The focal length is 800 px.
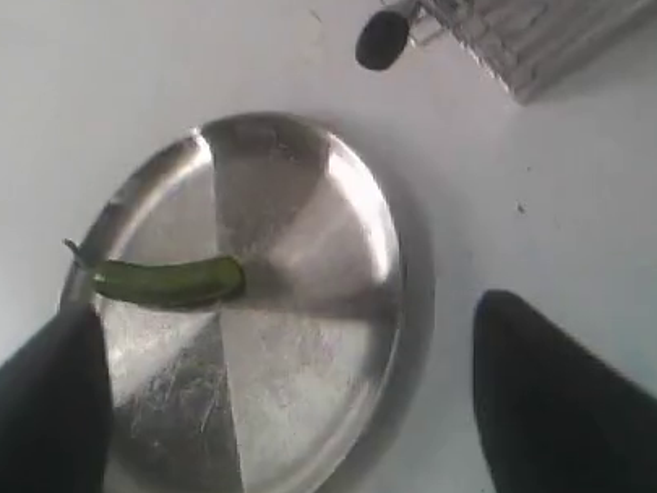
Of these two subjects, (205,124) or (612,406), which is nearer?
(612,406)

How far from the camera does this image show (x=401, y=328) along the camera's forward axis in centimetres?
43.0

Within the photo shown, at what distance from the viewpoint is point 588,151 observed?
418 mm

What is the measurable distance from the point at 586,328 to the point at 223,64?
0.344m

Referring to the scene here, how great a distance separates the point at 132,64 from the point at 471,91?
321 millimetres

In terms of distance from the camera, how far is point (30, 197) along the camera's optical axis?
65.7 centimetres

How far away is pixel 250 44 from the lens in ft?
1.956

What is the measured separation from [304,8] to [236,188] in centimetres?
15.6

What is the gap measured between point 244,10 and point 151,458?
0.343 m

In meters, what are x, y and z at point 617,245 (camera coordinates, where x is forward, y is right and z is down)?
(0.391, 0.135, -0.001)

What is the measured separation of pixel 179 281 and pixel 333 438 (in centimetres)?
14.0

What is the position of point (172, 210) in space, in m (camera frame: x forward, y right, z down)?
(0.550, -0.108, -0.025)

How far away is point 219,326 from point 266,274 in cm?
4.2

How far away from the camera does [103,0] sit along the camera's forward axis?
0.722 meters

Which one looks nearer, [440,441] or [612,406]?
[612,406]

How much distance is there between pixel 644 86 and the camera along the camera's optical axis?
41.8 cm

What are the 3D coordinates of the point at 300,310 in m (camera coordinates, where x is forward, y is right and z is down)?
(0.468, -0.016, 0.037)

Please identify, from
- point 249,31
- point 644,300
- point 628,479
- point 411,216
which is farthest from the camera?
point 249,31

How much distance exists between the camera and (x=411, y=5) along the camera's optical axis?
1.714 ft

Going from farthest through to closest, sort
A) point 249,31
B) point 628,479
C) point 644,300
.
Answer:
point 249,31, point 644,300, point 628,479

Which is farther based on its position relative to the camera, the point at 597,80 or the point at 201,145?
the point at 201,145

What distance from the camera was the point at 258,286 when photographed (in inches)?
19.22

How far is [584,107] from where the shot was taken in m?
0.430
